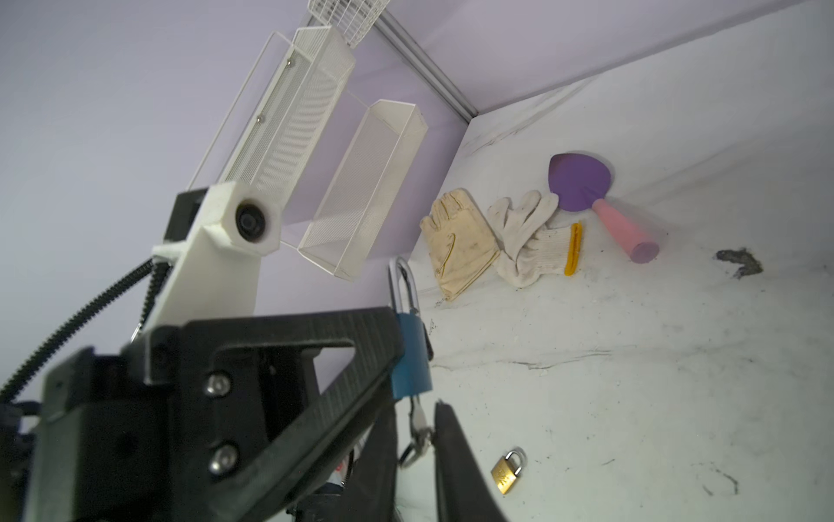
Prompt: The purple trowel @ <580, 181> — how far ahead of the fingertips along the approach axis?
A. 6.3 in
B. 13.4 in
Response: B

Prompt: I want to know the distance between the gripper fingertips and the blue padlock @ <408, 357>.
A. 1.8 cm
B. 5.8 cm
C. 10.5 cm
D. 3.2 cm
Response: A

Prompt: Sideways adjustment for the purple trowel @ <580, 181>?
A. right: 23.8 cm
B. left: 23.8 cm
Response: A

